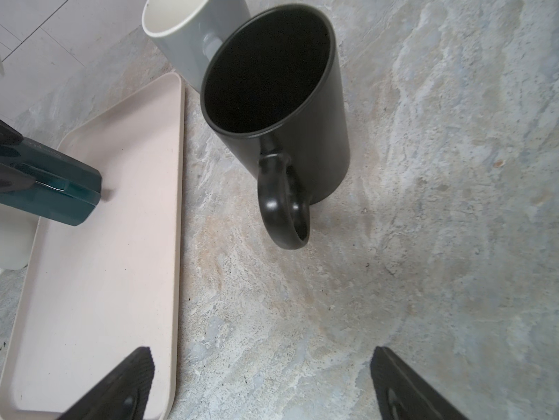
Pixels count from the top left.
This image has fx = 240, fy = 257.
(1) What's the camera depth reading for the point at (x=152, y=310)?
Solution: It's 22.4 cm away.
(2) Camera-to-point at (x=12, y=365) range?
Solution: I'd say 26.7 cm.
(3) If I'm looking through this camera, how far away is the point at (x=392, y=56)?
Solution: Roughly 22.4 cm.
